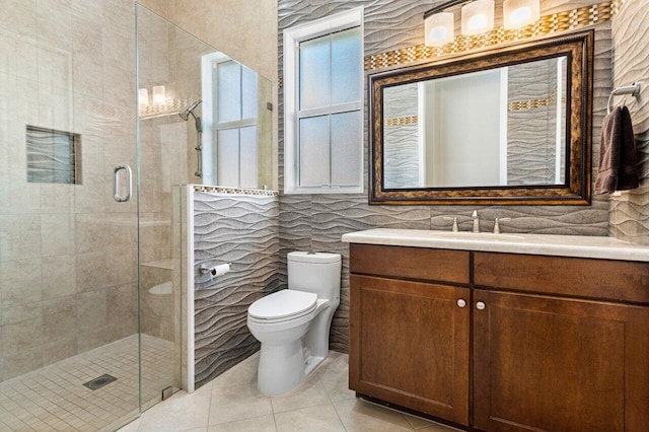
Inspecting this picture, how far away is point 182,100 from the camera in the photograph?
87.4 inches

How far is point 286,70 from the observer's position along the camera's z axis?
2516 millimetres

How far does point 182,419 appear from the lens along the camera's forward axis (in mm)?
1577

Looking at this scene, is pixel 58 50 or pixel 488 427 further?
pixel 58 50

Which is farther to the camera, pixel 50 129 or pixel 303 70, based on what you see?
pixel 303 70

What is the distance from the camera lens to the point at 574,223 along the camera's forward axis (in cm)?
164

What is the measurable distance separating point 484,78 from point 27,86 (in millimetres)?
2679

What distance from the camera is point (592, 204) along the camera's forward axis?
161 cm

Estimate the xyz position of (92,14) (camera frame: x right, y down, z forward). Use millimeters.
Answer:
(-1691, -1469, 2334)

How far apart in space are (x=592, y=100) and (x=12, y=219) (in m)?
3.16

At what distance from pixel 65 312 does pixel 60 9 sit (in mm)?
2003

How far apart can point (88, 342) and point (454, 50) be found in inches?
116

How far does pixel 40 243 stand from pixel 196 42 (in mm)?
1605

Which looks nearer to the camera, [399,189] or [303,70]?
[399,189]

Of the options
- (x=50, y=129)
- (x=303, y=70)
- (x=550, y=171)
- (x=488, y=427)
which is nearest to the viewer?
(x=488, y=427)

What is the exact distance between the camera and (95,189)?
219cm

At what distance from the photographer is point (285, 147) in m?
2.53

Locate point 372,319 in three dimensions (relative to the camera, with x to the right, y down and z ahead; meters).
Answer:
(0.24, 0.52, 1.61)

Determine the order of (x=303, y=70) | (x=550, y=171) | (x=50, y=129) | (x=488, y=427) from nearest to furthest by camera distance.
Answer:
(x=488, y=427) → (x=550, y=171) → (x=50, y=129) → (x=303, y=70)

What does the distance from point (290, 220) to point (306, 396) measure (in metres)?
1.22

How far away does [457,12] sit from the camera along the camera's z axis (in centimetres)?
190

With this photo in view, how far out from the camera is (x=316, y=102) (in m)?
2.52

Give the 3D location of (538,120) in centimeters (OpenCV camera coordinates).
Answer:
(116, -52, 173)
